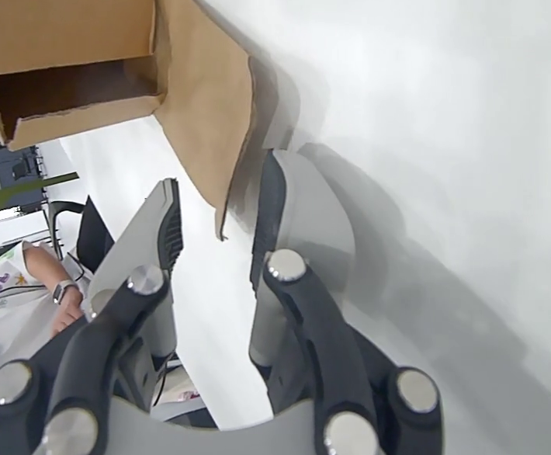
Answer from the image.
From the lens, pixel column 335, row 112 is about 3.8 in away.
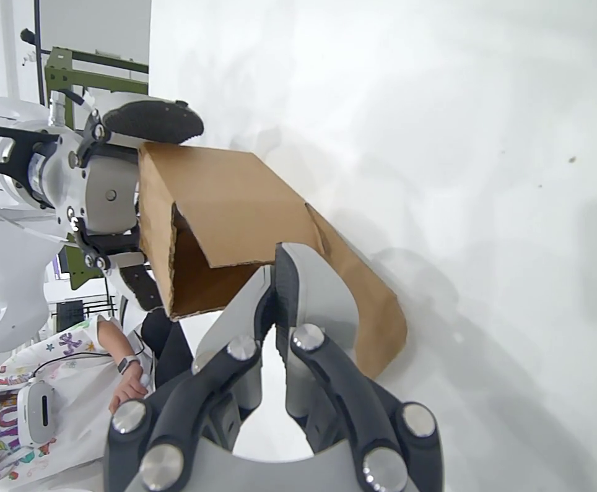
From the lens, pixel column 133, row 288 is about 7.8 in away.
